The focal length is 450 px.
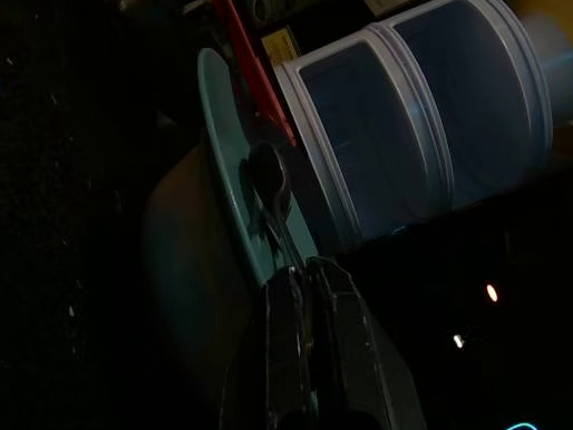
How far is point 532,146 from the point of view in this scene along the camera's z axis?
1.664 feet

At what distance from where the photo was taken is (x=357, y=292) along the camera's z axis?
9.0 cm

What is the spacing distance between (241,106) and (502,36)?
37.2 centimetres

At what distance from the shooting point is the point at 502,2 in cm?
48.6

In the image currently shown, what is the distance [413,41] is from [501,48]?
98mm

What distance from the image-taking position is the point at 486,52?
488 mm

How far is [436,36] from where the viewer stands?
1.734 feet

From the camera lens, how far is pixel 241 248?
4.77 inches

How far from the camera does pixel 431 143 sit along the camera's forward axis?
46.5 cm

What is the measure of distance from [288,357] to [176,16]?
0.737ft

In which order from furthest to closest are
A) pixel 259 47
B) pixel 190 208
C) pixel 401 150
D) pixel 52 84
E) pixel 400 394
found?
1. pixel 401 150
2. pixel 259 47
3. pixel 52 84
4. pixel 190 208
5. pixel 400 394

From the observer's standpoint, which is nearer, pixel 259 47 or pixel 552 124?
pixel 259 47

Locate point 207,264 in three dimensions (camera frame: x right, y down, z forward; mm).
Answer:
(-23, 15, 133)

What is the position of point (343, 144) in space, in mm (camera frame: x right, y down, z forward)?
(63, -79, 502)

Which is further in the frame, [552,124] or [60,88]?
[552,124]

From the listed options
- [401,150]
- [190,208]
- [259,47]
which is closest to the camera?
[190,208]

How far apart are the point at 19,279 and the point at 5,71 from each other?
85mm

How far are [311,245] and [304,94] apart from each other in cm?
22.6

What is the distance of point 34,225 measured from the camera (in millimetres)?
138

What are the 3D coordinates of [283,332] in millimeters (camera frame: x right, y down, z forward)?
(-1, 21, 80)

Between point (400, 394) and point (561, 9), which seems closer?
point (400, 394)

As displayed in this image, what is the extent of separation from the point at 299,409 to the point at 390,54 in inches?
18.54

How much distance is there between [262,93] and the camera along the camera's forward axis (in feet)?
0.828
